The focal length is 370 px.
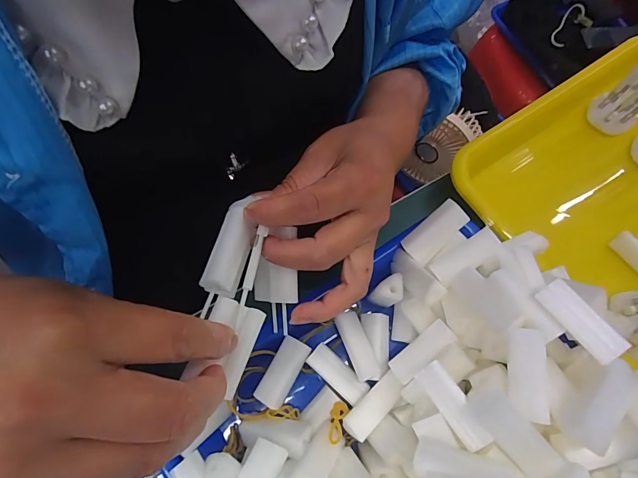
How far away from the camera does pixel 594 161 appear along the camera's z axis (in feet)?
1.16

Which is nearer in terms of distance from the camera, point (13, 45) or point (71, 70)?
point (13, 45)

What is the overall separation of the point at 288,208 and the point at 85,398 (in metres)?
0.11

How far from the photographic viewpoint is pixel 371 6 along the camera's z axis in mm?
229

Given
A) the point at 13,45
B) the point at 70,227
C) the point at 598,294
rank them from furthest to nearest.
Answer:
the point at 70,227 > the point at 598,294 > the point at 13,45

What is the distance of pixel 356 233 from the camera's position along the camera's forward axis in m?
0.21

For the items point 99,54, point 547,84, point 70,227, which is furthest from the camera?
point 547,84

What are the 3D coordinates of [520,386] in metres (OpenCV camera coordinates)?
(0.103, 0.075, 0.190)

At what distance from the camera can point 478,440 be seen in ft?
0.61

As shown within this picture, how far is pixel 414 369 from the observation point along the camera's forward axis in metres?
0.24

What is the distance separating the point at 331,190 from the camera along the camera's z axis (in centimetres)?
19.5

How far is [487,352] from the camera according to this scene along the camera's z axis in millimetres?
218

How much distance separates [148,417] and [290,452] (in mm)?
125

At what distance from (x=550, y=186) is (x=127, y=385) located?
0.43 metres

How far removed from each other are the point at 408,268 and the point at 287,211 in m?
0.11

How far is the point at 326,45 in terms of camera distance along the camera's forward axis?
0.742 ft

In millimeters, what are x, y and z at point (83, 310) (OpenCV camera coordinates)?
(-79, 24, 126)

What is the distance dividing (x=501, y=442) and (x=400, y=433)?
0.06 meters

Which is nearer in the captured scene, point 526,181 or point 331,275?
point 331,275

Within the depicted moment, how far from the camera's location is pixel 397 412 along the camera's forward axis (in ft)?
0.78

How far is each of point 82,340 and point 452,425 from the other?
178 mm

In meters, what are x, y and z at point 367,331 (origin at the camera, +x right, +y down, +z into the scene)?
(0.035, 0.065, 0.264)
